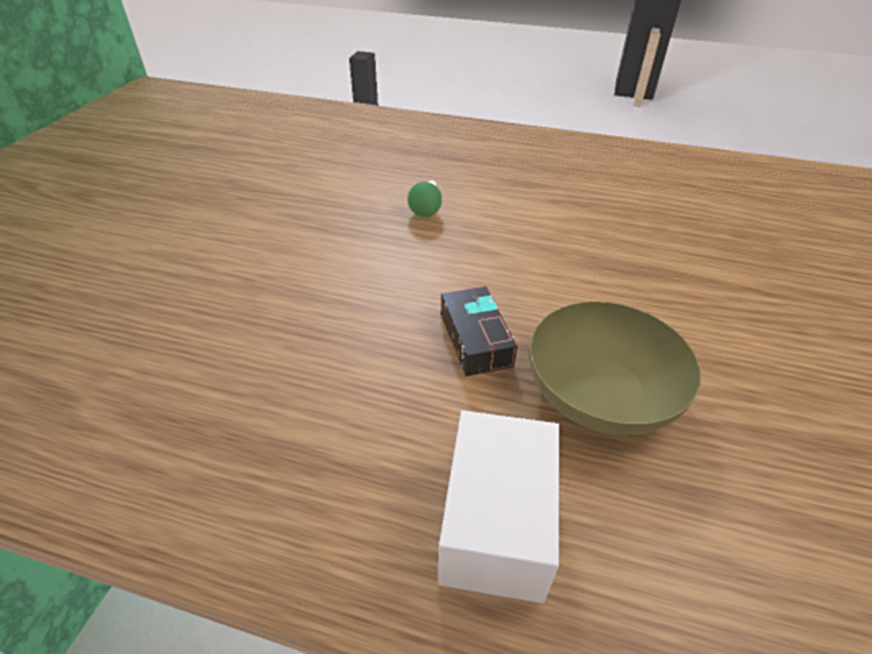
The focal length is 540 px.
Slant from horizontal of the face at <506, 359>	90 degrees
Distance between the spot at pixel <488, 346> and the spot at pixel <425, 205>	0.242 m
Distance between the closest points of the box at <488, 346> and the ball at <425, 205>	0.161 m
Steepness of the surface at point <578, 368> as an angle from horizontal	1 degree
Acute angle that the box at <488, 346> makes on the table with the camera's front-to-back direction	15 degrees
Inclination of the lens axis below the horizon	44 degrees
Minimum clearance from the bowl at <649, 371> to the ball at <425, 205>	0.234 m
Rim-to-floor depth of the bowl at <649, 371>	0.041 m
